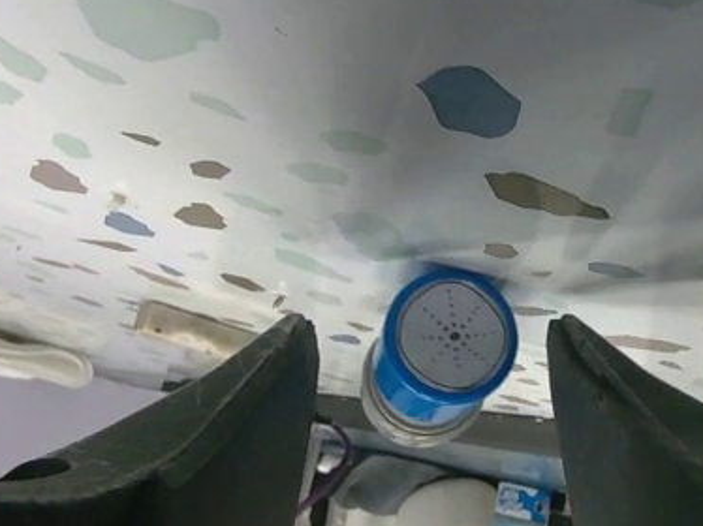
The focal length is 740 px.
<question>How far back from the lens is the cylinder at x=440, y=354?</question>
<answer>5.9 inches</answer>
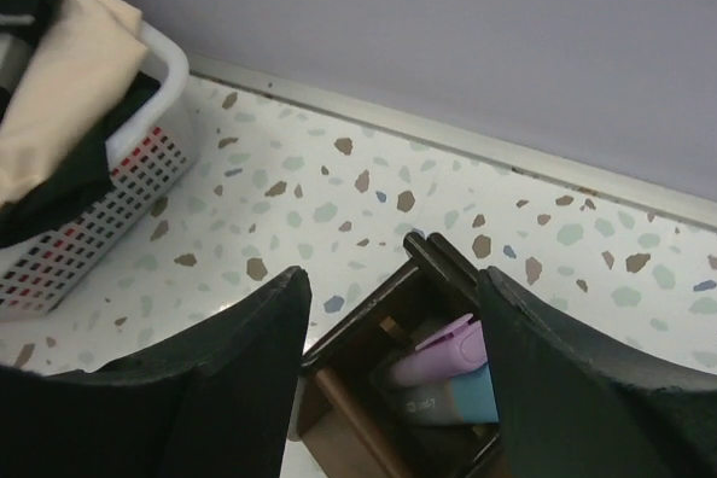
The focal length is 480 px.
<question>How far back from the lens is the blue marker at x=464, y=397?</question>
<answer>7.8 inches</answer>
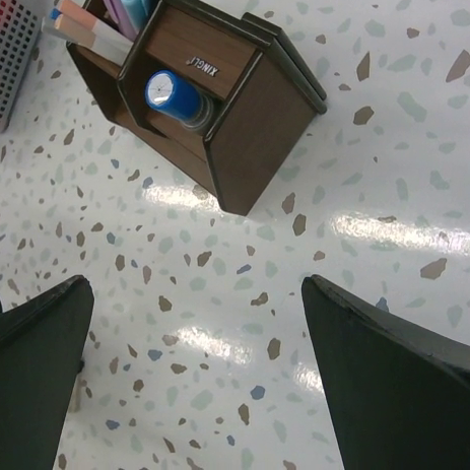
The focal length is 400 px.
<question>How far back from the lens is the dark brown wooden desk organizer at x=258, y=115?</question>
<answer>11.8 inches</answer>
